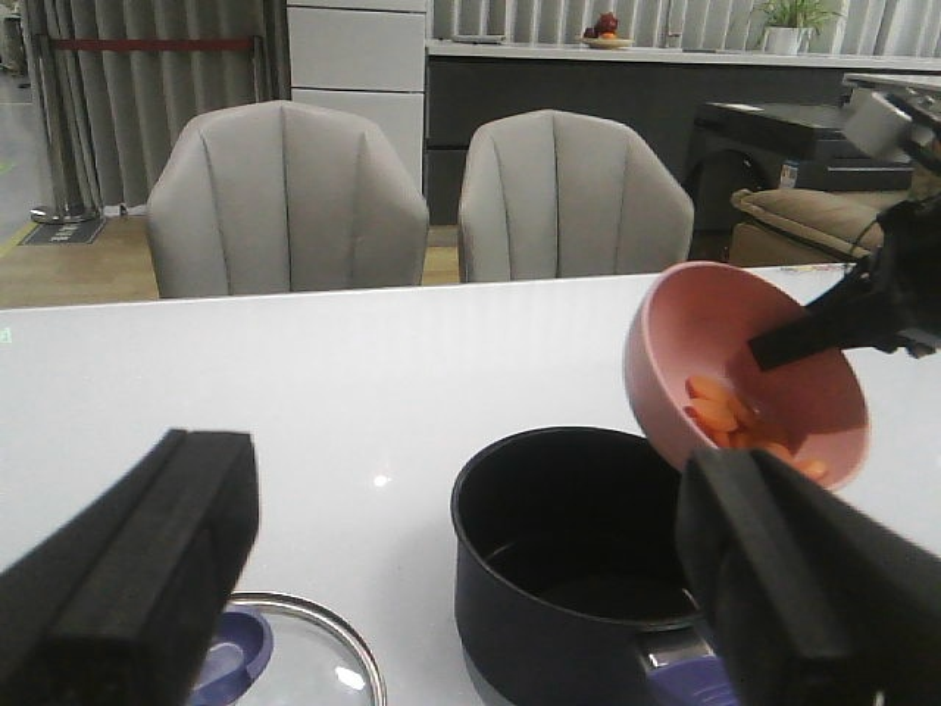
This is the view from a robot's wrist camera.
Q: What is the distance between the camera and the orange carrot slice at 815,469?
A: ~0.348 m
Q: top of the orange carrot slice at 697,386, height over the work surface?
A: ~0.159 m
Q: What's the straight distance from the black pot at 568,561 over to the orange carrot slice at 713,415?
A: ~0.156 m
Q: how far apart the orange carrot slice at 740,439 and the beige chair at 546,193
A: ~1.039 m
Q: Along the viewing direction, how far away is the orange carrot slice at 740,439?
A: ~0.382 m
